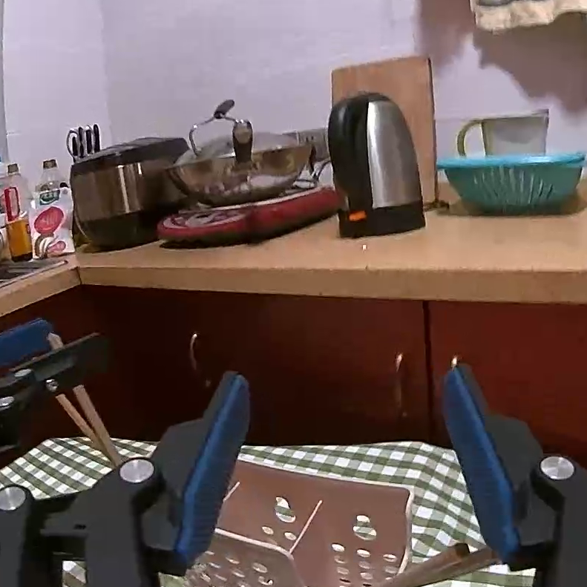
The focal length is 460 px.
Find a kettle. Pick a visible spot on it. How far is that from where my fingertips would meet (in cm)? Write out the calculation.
Where the fingertips would meet: at (348, 392), depth ≈ 12.9 cm
Kettle: at (376, 174), depth ≈ 70.4 cm
Ahead = object depth − fingertip depth = 70.4 − 12.9 = 57.5 cm
Right of the fingertips ≈ 4.9 cm
Down from the fingertips ≈ -18.2 cm
Total distance = √(ahead² + right² + down²) = √(57.5² + 4.9² + (-18.2)²) = 60.5 cm
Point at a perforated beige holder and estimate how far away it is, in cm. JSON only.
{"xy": [289, 569], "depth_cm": 20.5}
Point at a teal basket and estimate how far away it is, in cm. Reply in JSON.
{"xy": [496, 183], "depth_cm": 75.1}
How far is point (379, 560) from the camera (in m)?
0.257
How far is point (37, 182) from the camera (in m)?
1.085
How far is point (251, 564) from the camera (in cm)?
21.7
